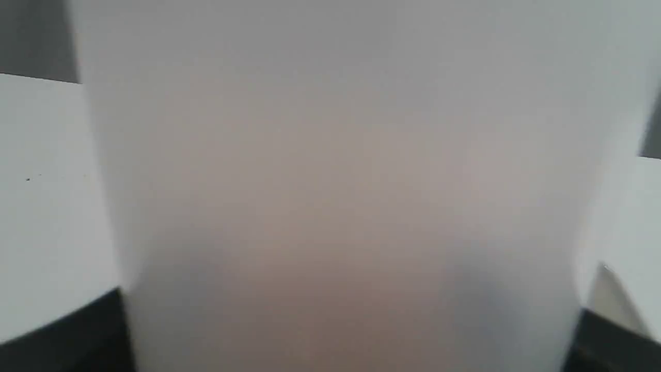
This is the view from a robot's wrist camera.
viewer distance to the point at 632,311 = 262 millimetres.
the point at 69,212 camera distance = 265 millimetres.
estimated depth of the point at 65,235 = 248 millimetres.
estimated depth of the point at 611,294 = 273 millimetres.
the point at 81,219 z distance from camera = 261 millimetres.
